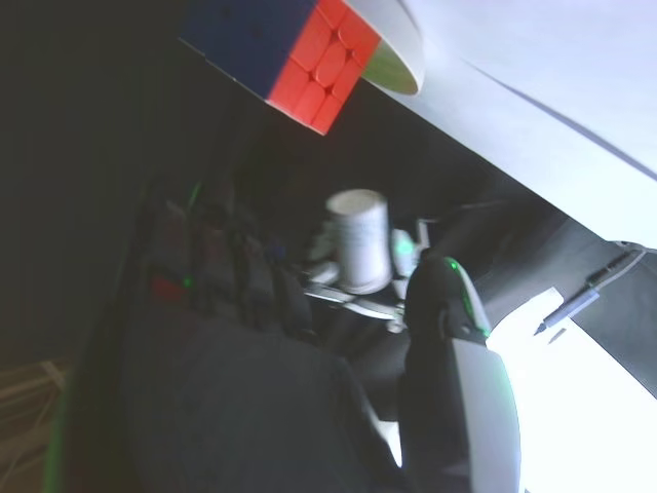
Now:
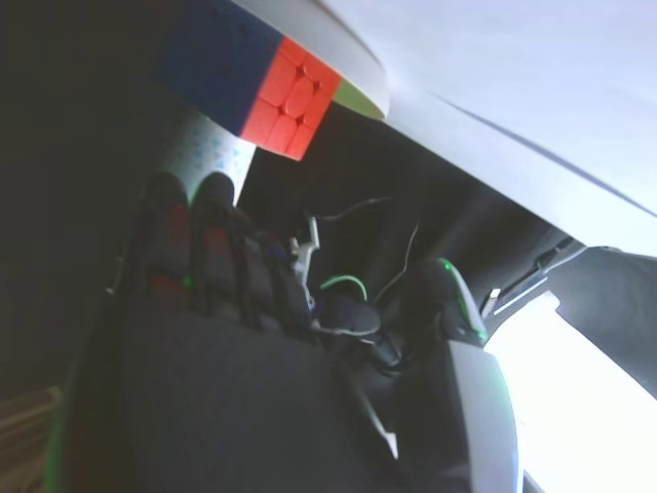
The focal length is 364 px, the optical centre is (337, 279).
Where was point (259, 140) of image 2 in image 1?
[286, 106]
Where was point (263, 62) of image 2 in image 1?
[297, 20]
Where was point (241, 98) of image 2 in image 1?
[272, 58]
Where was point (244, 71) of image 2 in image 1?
[277, 29]
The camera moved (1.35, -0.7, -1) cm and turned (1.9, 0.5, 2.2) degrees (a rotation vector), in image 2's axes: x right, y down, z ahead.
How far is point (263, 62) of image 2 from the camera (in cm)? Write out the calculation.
Match in image 1: (297, 20)
Lens distortion: too large to triangulate
Estimated depth ~ 18.9 cm
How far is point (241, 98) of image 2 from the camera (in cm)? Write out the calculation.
Match in image 1: (272, 58)
Lens distortion: too large to triangulate
Estimated depth ~ 19.5 cm
